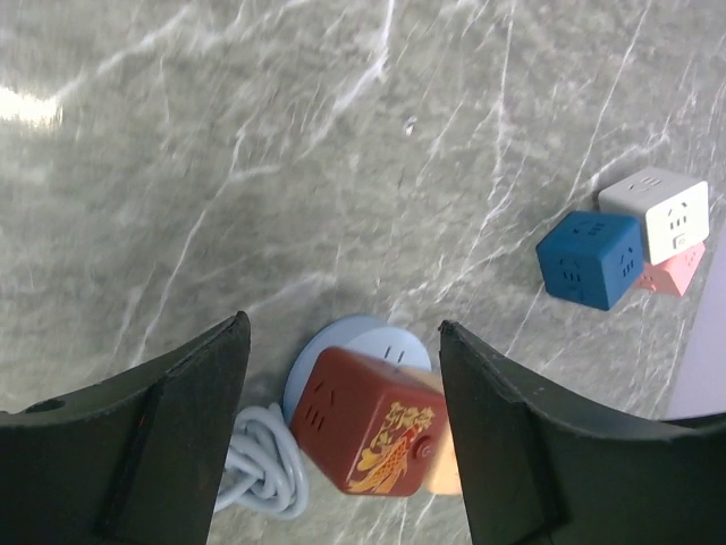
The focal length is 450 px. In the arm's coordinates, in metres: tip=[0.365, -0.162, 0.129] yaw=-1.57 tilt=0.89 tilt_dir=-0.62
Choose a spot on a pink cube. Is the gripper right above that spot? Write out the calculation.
Pink cube: at (669, 277)
Where the gripper would land: (227, 272)
Offset right in the image ≈ 0.412 m
Offset up in the image ≈ -0.036 m
Image right, in the arm's axes = (cos(yaw), sin(yaw)) = (cos(-1.57), sin(-1.57)) = (0.001, -1.000)
Image up, in the arm's axes = (-sin(yaw), cos(yaw)) = (1.000, 0.001)
Move = offset right · image right + offset up · image up = 0.412 · (0.001, -1.000) + (-0.036) · (1.000, 0.001) = (-0.036, -0.412) m
Goal = tip + move = (0.365, -0.162) + (-0.036, -0.412) = (0.329, -0.574) m
Length of the move = √((-0.036)² + (-0.412)²) = 0.414 m
Lined up (within 0.02 m)? 0.414 ≥ 0.02, so no
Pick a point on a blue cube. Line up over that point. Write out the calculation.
Blue cube: at (591, 258)
Where the gripper would land: (227, 272)
Offset right in the image ≈ 0.274 m
Offset up in the image ≈ -0.006 m, ignoring height (the point only appears above the landing spot because of the viewpoint)
Image right, in the arm's axes = (cos(yaw), sin(yaw)) = (cos(-1.57), sin(-1.57)) = (0.001, -1.000)
Image up, in the arm's axes = (-sin(yaw), cos(yaw)) = (1.000, 0.001)
Move = offset right · image right + offset up · image up = 0.274 · (0.001, -1.000) + (-0.006) · (1.000, 0.001) = (-0.006, -0.274) m
Goal = tip + move = (0.365, -0.162) + (-0.006, -0.274) = (0.359, -0.436) m
Length of the move = √((-0.006)² + (-0.274)²) = 0.274 m
Lined up to begin with (within 0.02 m)? 0.274 ≥ 0.02, so no
